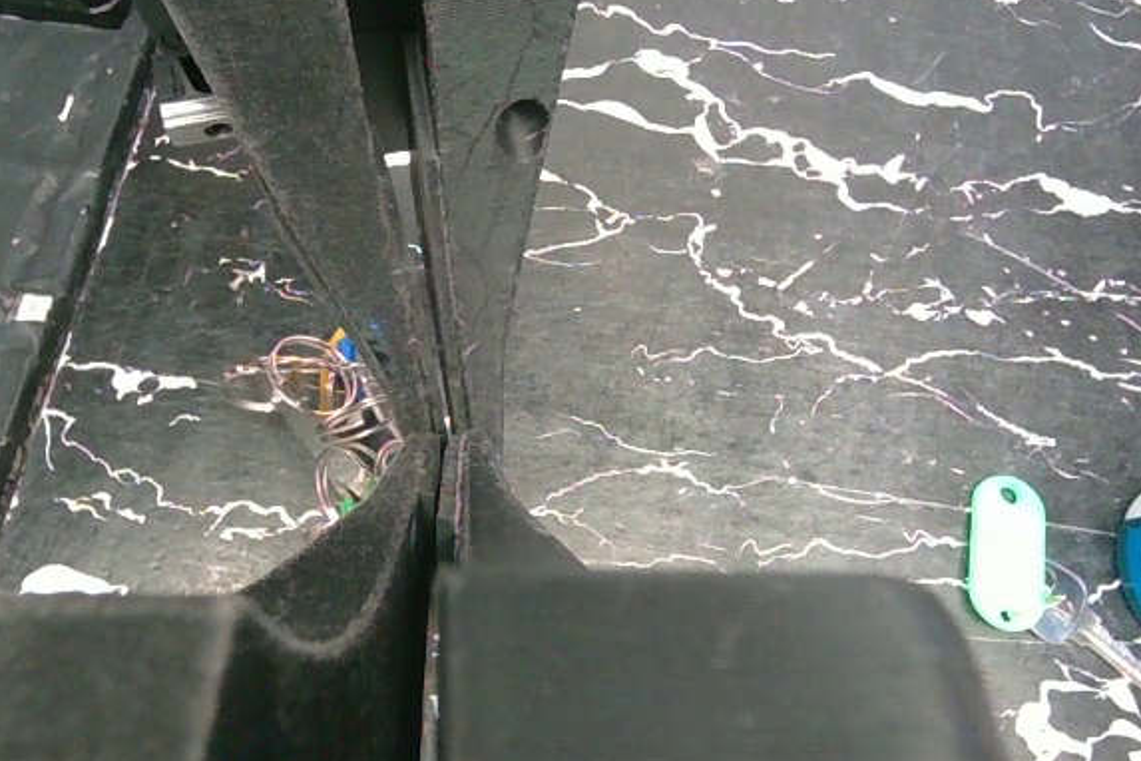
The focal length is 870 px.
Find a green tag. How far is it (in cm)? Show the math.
Location: (1006, 508)
Endpoints: (1006, 477), (1006, 630)
Span in pixels = 630 - 477 = 153 px
Physical span ≈ 4.8 cm
Distance = focal length · physical span / span in pixels = 870 · 4.8 / 153 = 27.3 cm
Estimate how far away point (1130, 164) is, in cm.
32.7
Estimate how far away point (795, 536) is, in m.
0.269
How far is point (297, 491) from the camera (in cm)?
26.6
